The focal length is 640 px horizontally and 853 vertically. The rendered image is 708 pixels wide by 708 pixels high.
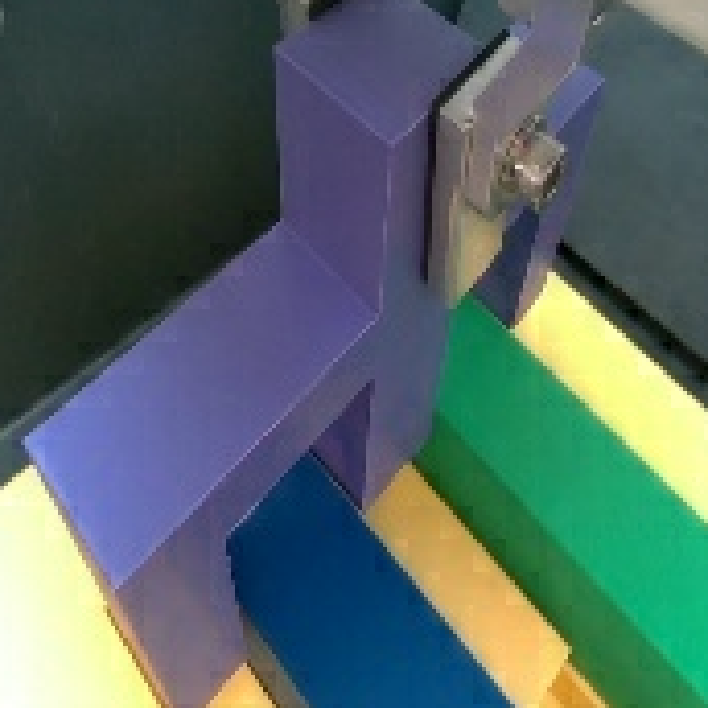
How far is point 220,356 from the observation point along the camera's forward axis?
0.119 meters

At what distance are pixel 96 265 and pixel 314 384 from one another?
0.198 meters

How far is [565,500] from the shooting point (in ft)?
0.614

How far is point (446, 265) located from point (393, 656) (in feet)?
0.256

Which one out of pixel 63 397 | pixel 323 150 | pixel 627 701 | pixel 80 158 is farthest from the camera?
pixel 63 397

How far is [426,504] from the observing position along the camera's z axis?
212mm

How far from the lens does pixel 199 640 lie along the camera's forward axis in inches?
5.41

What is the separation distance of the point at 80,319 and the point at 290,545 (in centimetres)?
16.1

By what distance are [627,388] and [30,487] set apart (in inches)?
8.32

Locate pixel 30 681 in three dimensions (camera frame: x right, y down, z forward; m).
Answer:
(-0.088, 0.067, 0.175)

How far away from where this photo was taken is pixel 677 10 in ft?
0.234

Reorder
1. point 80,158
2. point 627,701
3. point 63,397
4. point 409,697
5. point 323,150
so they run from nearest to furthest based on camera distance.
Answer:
point 323,150 < point 409,697 < point 627,701 < point 80,158 < point 63,397

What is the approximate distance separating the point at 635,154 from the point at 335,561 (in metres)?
0.252

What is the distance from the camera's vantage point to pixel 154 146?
0.285 metres

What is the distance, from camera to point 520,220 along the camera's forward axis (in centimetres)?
19.1

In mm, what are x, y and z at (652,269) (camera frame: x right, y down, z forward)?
(154, -33, 327)

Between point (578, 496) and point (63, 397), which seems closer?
point (578, 496)

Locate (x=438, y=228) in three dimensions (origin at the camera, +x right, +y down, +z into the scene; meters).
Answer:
(0.016, -0.018, 0.120)

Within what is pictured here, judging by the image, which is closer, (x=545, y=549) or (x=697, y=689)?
(x=697, y=689)

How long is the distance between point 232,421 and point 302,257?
1.27 inches

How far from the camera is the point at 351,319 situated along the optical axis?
0.411ft

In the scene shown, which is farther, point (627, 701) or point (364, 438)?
point (627, 701)

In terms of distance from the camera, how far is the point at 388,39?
116 millimetres
